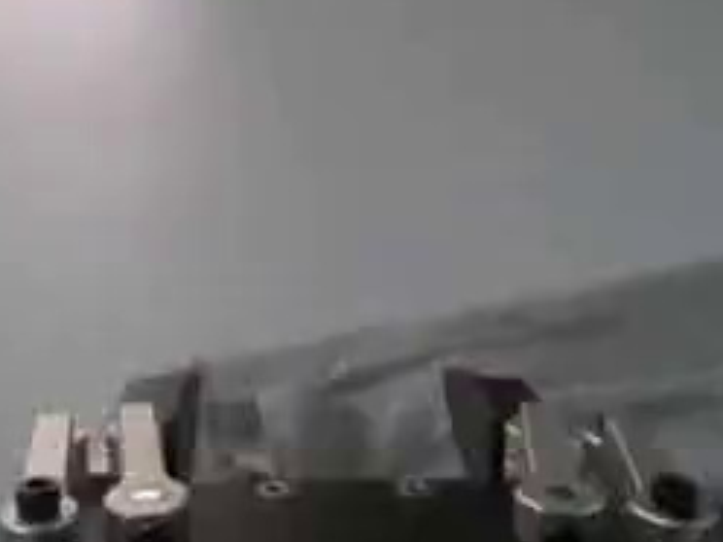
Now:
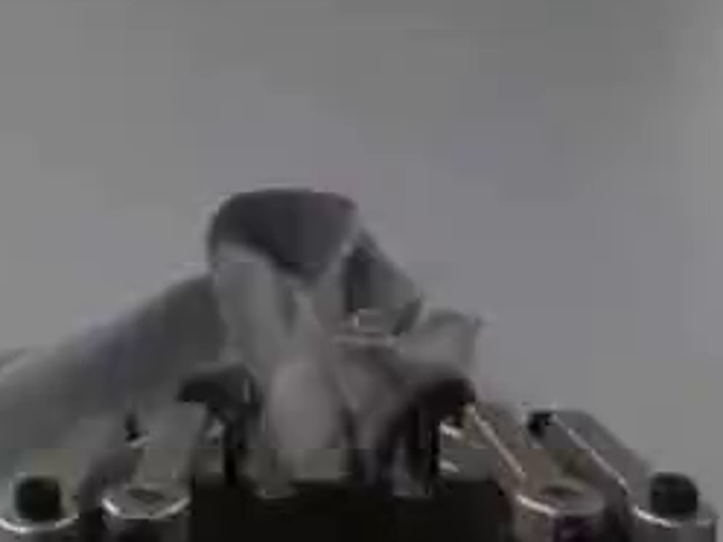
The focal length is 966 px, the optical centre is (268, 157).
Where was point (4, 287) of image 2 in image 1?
[618, 139]
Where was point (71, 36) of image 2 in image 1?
out of view
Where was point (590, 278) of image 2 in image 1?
out of view
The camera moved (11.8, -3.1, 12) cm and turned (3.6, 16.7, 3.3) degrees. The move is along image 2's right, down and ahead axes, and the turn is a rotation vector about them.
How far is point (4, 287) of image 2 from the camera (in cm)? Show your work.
In image 1: (618, 139)
Lens distortion: small
Corrected for the turn = (618, 139) rotated by (-3.6, -16.7, -3.3) degrees = (323, 188)
Disparity in x = 323 - 4 = 319 px
Pixels from centre = 323 - 268 = 55 px
Depth = (focal length · move right - pixels from centre · move ahead) / disparity = (966 · 11.8 - 55 · 12) / 319 = (11398.8 - 660) / 319 = 10738.8 / 319 = 33.7 cm
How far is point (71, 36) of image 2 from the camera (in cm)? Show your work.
In image 1: out of view, so can't triangulate
Depth by eye ≈ 51.2 cm
